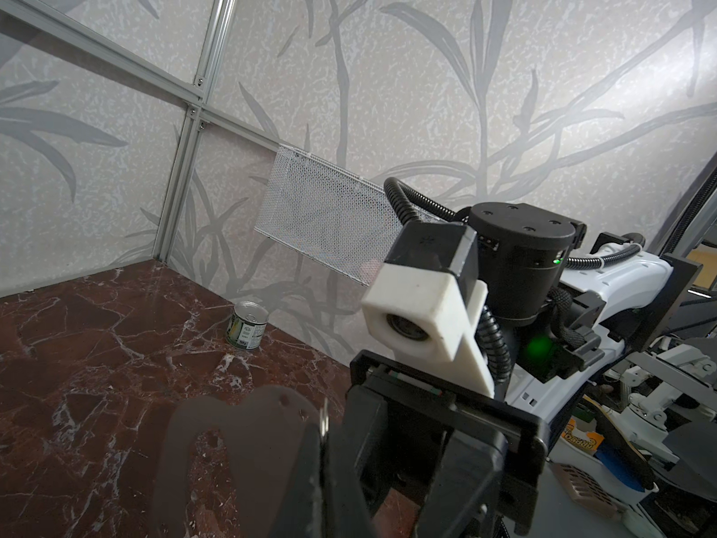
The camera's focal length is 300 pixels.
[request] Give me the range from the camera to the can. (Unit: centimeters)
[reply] 58.8 centimetres.
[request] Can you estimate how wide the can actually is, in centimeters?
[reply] 6.9 centimetres.
